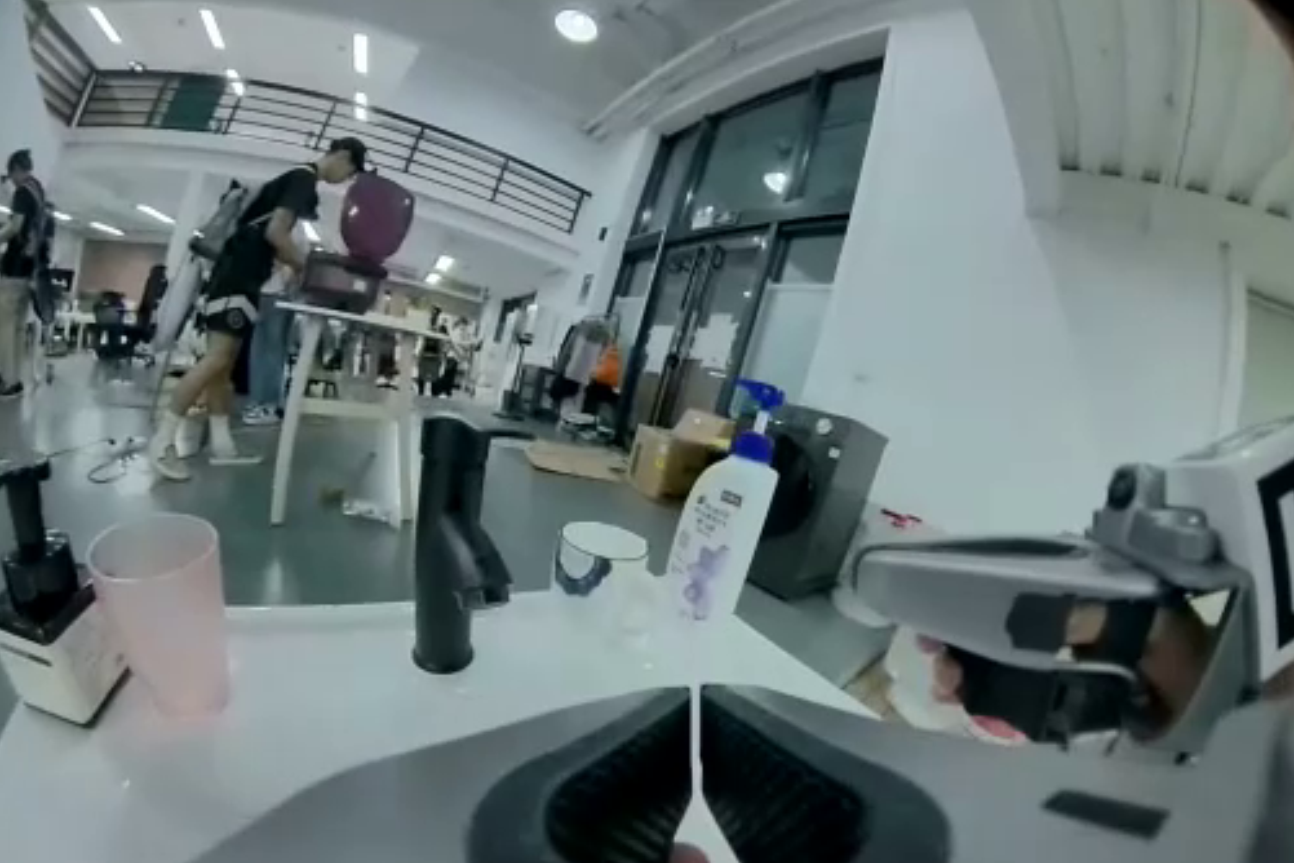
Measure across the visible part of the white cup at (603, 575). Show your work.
True span ≈ 8.1 cm
Edges: (552, 569), (652, 582)
Span in the image = √((652 - 552)² + (582 - 569)²) = 101 px
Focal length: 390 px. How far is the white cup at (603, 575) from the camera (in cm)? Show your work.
Distance = focal length · true span / span in the image = 390 · 8.1 / 101 = 31.3 cm
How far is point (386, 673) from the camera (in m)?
0.215
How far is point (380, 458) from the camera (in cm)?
192.5
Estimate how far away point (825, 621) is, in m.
1.643
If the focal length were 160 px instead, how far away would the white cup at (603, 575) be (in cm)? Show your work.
Distance = focal length · true span / span in the image = 160 · 8.1 / 101 = 12.8 cm
